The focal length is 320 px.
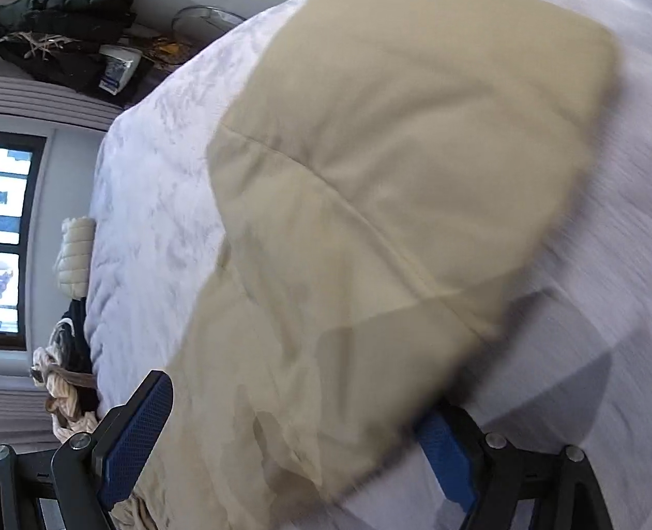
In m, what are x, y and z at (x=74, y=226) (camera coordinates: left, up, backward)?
(0.779, 0.138, -0.771)

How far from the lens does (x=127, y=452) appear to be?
64 mm

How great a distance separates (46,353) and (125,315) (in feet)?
2.236

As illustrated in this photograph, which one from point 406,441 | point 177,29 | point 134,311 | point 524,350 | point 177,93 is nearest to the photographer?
point 524,350

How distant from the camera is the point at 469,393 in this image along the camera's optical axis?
0.297ft

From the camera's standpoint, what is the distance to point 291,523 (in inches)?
5.30

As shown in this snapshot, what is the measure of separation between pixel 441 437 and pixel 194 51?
1517 mm

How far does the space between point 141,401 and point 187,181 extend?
0.718ft

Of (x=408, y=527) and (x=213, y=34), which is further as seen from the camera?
(x=213, y=34)

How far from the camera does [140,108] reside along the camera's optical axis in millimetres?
429

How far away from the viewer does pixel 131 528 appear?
0.337 m

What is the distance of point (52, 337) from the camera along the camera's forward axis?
0.802 metres

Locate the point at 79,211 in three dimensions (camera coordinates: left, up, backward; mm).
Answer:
(1316, 321, -1340)

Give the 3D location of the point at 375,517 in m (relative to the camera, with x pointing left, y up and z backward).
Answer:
(-0.026, -0.108, -0.106)

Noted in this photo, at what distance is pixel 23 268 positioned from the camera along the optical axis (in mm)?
1214

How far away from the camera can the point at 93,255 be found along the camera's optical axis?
0.741 metres

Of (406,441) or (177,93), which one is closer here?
(406,441)

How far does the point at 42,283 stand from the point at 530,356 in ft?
6.685

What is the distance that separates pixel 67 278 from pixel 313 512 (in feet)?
3.420

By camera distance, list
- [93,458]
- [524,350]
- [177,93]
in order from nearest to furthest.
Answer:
[93,458]
[524,350]
[177,93]

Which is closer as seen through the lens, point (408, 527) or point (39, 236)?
point (408, 527)

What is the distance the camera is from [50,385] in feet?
2.035

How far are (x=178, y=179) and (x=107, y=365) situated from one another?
1.679 feet
